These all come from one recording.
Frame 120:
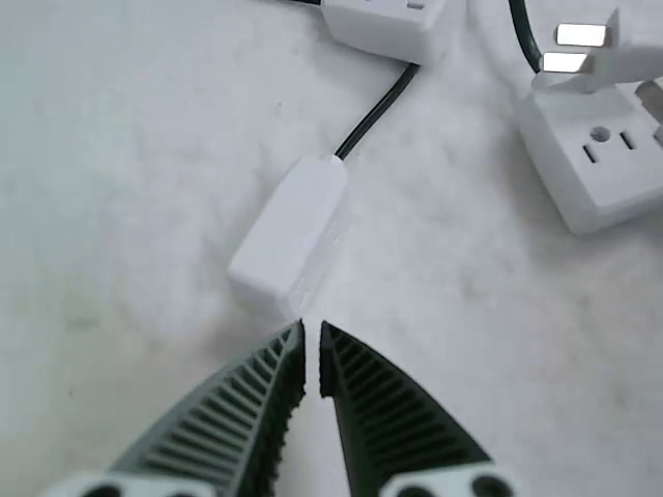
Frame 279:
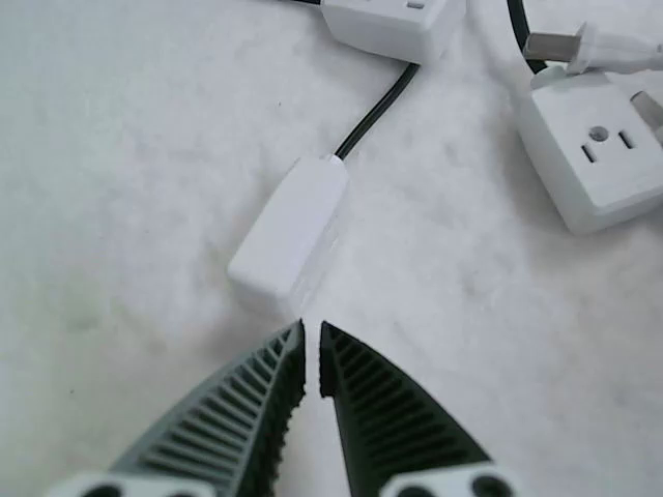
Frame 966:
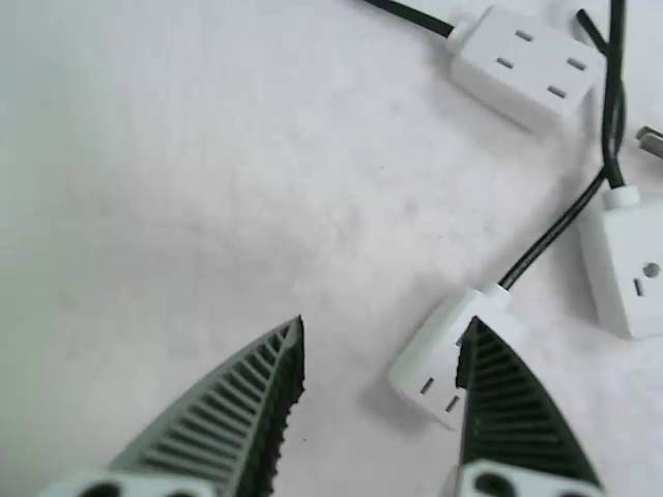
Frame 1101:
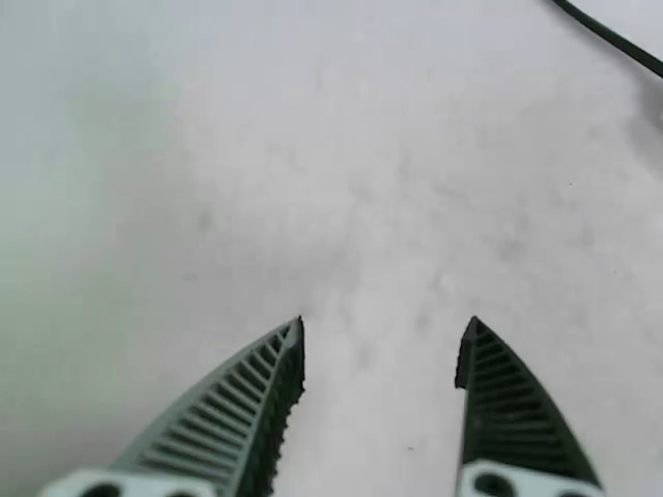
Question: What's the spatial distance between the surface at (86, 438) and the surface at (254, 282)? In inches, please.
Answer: 3.4 inches

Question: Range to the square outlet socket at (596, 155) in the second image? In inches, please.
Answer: 5.5 inches

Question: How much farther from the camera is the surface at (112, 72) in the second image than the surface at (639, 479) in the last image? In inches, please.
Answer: 1.7 inches

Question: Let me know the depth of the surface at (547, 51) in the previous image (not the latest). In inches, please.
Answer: 6.8 inches

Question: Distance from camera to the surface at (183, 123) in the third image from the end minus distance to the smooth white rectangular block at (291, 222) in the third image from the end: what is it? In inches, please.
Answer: 2.0 inches

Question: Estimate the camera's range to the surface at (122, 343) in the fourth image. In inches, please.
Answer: 7.3 inches

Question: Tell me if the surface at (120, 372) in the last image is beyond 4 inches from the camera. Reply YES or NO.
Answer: YES

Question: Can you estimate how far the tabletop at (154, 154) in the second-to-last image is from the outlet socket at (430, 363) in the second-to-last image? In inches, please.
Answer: 5.7 inches

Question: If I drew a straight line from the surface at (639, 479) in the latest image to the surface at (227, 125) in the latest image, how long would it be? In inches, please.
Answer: 8.1 inches

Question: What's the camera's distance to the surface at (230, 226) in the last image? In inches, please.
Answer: 7.6 inches

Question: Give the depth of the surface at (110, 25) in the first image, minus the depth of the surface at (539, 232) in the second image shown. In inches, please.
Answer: 2.3 inches

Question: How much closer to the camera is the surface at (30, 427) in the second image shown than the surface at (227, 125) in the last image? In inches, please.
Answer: 1.7 inches

